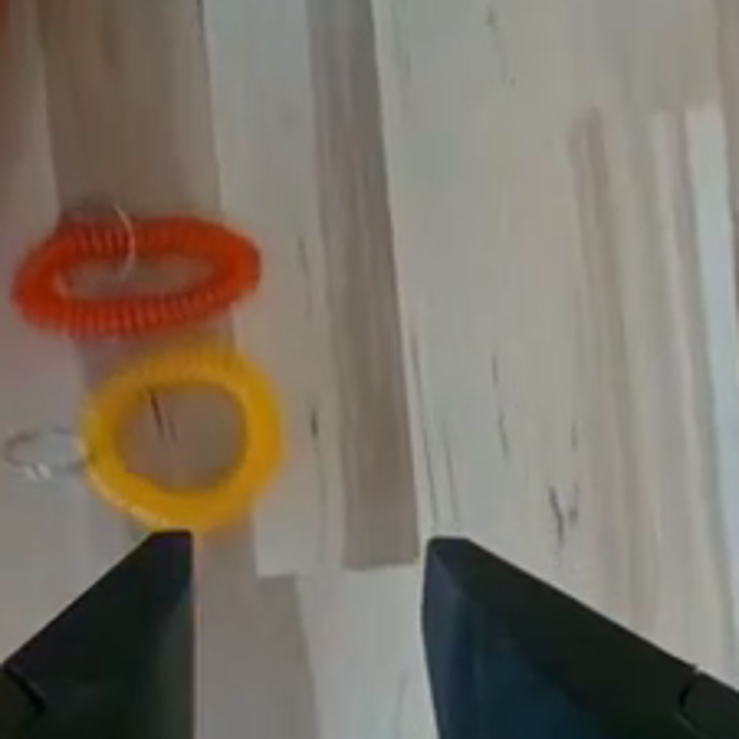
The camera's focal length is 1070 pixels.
Seen through the back of a slide of this image, which side holds the orange coil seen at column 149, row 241, right or left?
right
Someone sharing the camera's viewpoint is told to glance toward the orange coil. With 12 o'clock straight ahead, should they glance nearer 3 o'clock or 9 o'clock?
9 o'clock
